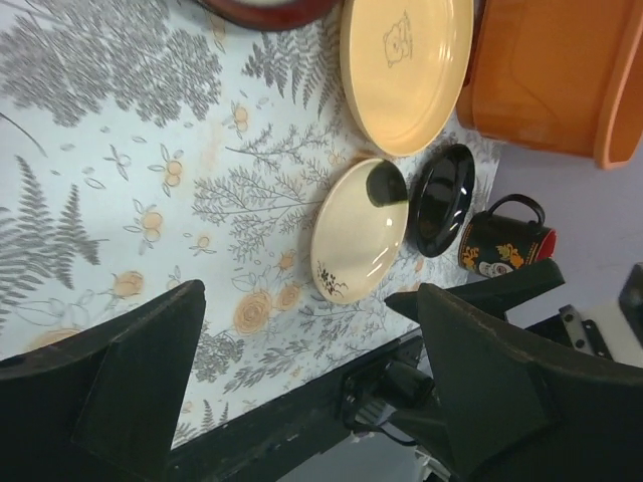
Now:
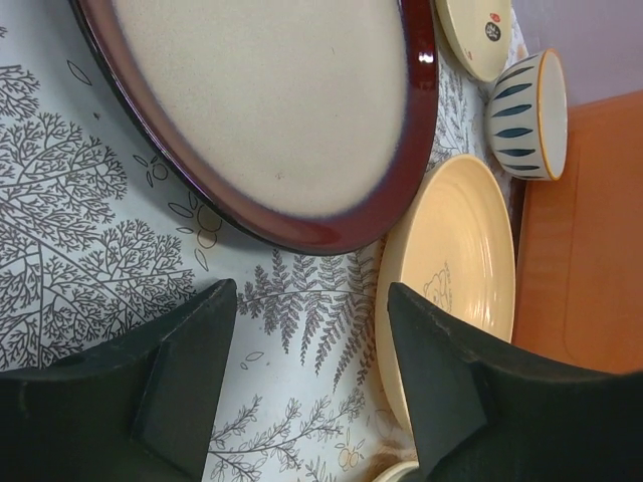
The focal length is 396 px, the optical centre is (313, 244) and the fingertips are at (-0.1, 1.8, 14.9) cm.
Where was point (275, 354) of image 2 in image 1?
[276, 99]
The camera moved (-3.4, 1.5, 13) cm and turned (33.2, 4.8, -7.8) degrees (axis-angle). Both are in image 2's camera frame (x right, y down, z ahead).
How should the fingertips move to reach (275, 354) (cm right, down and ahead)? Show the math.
In image 1: (276, 99)
Lens distortion: small
With the camera's turn undone = (276, 99) rotated by (-33.2, -4.8, 7.8) degrees = (247, 329)
Disparity in x = 247 - 275 = -28 px
Pixels from centre = 247 - 313 = -66 px
Depth = (focal length × move right - pixels from centre × move ahead) / disparity = (396 × (-3.4) - (-66) × 13) / (-28) = (-1346.4 - (-858)) / (-28) = -488.4 / (-28) = 17.4 cm
Right of the camera = (x - centre x) × depth / focal length = (275 - 313) × 17.4 / 396 = -1.7 cm
Down from the camera = (y - centre y) × depth / focal length = (354 - 244) × 17.4 / 396 = 4.8 cm
Offset = (right, down, depth) - fingertips = (-1.7, 4.8, 17.4) - (-0.1, 1.8, 14.9) = (-1.6, 3.0, 2.5) cm
Between the fingers? no
